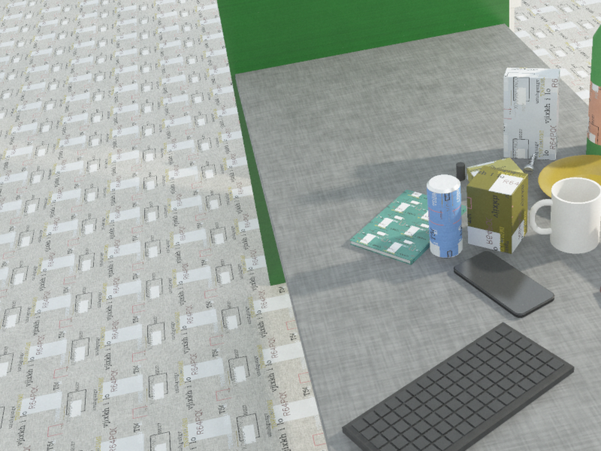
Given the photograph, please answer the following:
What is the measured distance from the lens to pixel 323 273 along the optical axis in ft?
4.809

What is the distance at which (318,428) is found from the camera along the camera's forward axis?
2075mm

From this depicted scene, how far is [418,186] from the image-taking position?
5.408ft

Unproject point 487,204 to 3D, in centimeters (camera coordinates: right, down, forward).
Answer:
(29.9, -3.4, 141.4)

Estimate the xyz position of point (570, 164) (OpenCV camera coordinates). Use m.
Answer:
(0.494, -0.111, 1.615)

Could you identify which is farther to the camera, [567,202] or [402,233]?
[402,233]

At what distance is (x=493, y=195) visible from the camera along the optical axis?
4.584 feet

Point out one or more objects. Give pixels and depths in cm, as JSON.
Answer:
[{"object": "keyboard", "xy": [461, 396], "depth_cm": 117.4}, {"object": "mug", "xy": [572, 218], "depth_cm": 138.7}, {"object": "bolt", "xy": [530, 165], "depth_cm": 162.3}, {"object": "can", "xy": [445, 216], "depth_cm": 140.4}]

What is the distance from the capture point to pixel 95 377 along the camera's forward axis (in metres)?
2.323

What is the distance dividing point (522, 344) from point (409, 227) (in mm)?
352

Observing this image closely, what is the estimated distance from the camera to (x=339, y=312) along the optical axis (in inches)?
54.21

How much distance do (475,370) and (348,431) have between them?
0.198 metres

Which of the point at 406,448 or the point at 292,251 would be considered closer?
the point at 406,448

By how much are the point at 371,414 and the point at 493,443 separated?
6.30 inches

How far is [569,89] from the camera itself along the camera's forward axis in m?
1.893

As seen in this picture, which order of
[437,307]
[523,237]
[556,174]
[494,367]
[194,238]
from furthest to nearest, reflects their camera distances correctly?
[194,238], [556,174], [523,237], [437,307], [494,367]

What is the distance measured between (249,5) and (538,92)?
79.6 centimetres

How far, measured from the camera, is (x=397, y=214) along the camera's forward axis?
156.4cm
